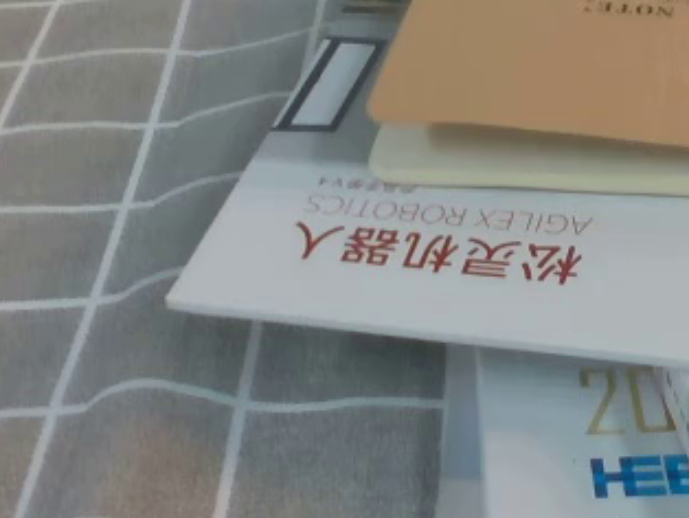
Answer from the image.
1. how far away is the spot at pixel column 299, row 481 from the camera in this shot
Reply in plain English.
Close to 28.9 centimeters.
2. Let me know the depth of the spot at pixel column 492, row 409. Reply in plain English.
Approximately 27.9 centimeters.
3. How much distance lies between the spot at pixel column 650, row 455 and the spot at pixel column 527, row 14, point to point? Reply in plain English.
I'd say 11.7 centimeters.
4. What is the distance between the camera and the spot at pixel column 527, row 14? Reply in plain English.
32.5 centimeters.
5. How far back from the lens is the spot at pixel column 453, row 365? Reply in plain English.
I'd say 30.7 centimeters.
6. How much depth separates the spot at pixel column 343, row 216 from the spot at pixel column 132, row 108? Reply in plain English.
I'd say 11.0 centimeters.
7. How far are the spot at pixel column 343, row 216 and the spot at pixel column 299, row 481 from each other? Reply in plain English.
Estimated: 6.0 centimeters.
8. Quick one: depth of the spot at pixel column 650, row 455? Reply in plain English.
The camera is 26.4 centimeters from the spot at pixel column 650, row 455.
